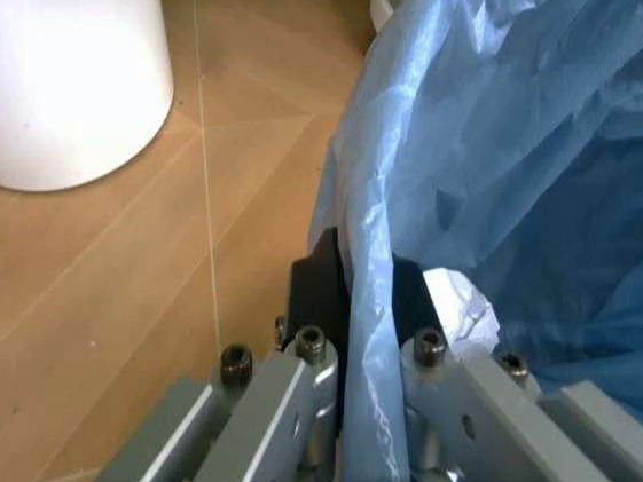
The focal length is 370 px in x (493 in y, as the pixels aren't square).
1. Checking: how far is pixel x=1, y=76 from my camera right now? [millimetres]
437 millimetres.
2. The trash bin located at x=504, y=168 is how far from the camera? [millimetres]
196 millimetres.
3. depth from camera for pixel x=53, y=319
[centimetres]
47.2 centimetres.
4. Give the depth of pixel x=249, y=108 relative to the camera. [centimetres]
69.3 centimetres.
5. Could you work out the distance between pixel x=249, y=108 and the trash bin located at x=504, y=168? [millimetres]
570 millimetres.
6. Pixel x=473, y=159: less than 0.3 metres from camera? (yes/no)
Yes.
